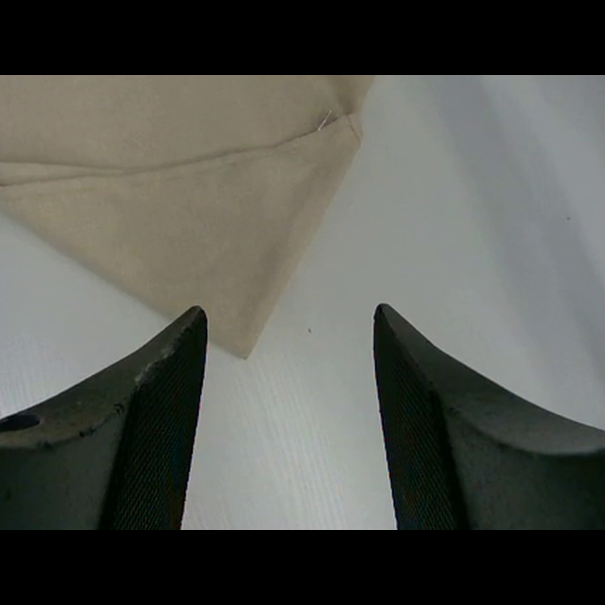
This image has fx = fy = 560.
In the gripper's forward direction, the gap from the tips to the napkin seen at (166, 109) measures 28.0 centimeters.
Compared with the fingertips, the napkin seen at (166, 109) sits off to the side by 9.5 centimeters to the left.
